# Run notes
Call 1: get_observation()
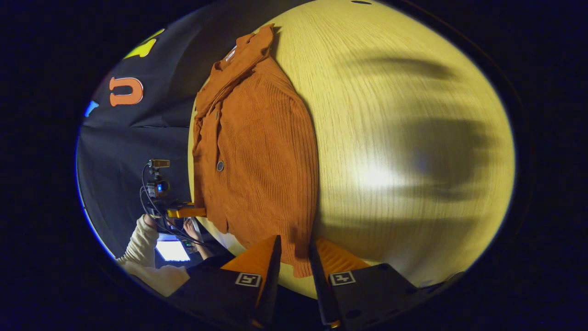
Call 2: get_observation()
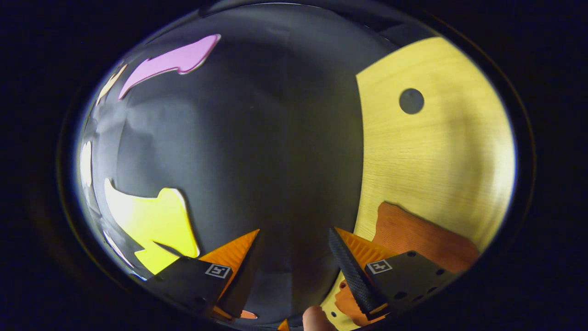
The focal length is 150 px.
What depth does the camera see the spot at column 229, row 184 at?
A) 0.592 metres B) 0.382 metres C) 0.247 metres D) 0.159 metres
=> C
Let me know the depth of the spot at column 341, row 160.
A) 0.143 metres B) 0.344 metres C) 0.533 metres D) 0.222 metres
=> B
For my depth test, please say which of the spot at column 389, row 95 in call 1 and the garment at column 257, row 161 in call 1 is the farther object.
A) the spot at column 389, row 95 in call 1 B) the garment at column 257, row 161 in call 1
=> B
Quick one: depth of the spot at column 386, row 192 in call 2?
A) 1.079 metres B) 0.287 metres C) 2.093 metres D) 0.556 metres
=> B
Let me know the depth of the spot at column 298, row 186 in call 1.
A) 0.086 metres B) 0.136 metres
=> B
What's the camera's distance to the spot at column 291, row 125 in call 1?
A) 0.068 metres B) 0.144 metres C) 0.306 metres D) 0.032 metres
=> B
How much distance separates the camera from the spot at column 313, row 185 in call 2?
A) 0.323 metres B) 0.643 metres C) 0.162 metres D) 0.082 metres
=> A
